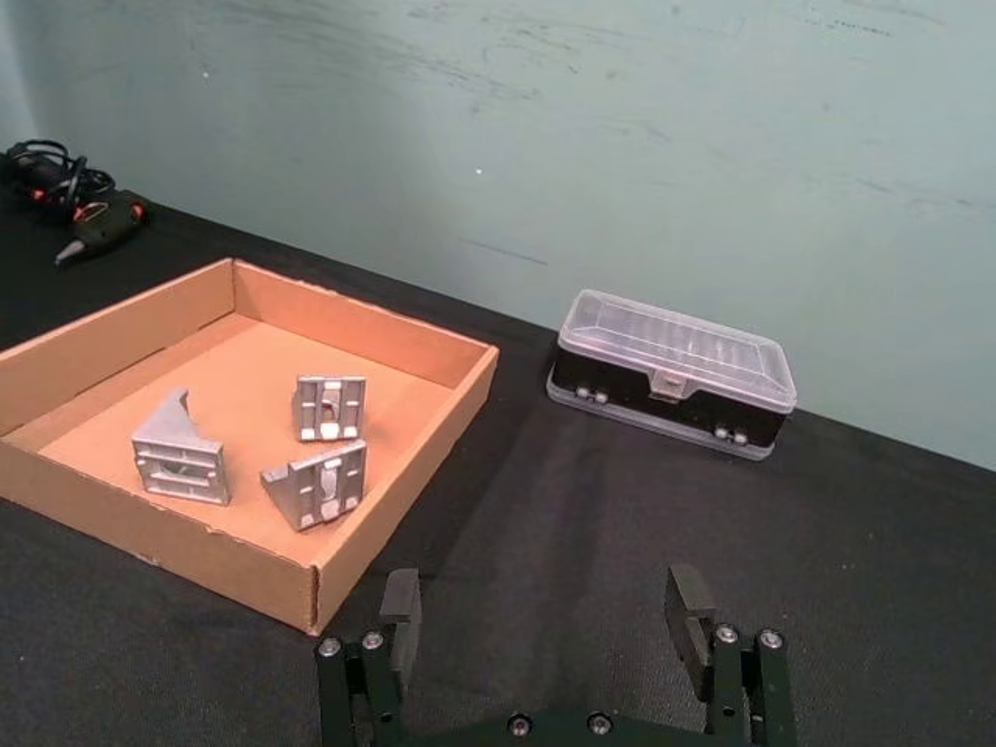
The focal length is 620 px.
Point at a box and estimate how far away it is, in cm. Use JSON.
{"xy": [229, 330], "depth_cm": 41.2}
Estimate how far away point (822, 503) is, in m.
0.380
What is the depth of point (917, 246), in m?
0.621
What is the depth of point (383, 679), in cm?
12.6
